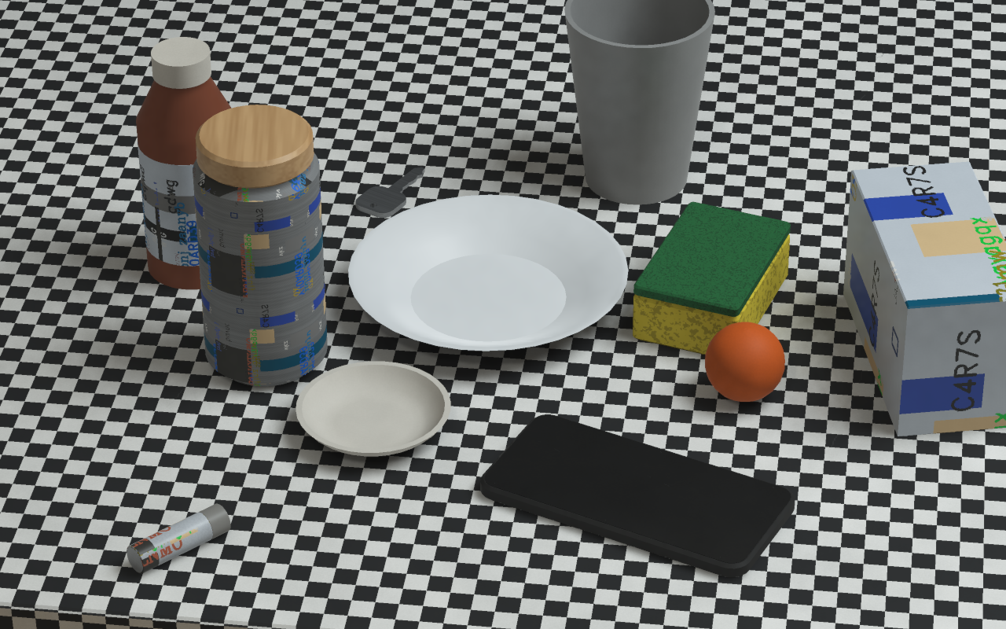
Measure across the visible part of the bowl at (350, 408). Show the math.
Physical span ≈ 7.6 cm
Edges: (295, 408), (449, 408)
Span in the image = 449 − 295 = 154 px
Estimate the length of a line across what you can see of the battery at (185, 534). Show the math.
Physical span ≈ 5.2 cm
Edges: (129, 562), (227, 514)
Span in the image = √((227 − 129)² + (562 − 514)²) = 109 px
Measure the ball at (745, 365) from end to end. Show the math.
Physical span ≈ 3.9 cm
Edges: (745, 321), (745, 401)
Span in the image = 401 − 321 = 80 px
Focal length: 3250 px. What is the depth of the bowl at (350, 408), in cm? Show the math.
Distance from the camera = focal length × physical span ÷ span in the image = 3250 × 7.6 ÷ 154 = 160.4 cm
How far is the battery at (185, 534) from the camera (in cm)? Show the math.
Distance from the camera = focal length × physical span ÷ span in the image = 3250 × 5.2 ÷ 109 = 155.0 cm
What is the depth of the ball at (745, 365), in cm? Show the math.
Distance from the camera = focal length × physical span ÷ span in the image = 3250 × 3.9 ÷ 80 = 158.4 cm
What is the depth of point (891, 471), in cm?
157.4
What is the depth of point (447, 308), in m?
1.684
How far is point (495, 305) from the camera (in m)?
1.686
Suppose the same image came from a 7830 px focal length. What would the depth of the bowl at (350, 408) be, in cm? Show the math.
Distance from the camera = focal length × physical span ÷ span in the image = 7830 × 7.6 ÷ 154 = 386.4 cm
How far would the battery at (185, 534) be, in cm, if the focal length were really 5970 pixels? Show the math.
Distance from the camera = focal length × physical span ÷ span in the image = 5970 × 5.2 ÷ 109 = 284.8 cm
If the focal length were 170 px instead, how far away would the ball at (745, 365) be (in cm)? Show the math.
Distance from the camera = focal length × physical span ÷ span in the image = 170 × 3.9 ÷ 80 = 8.3 cm
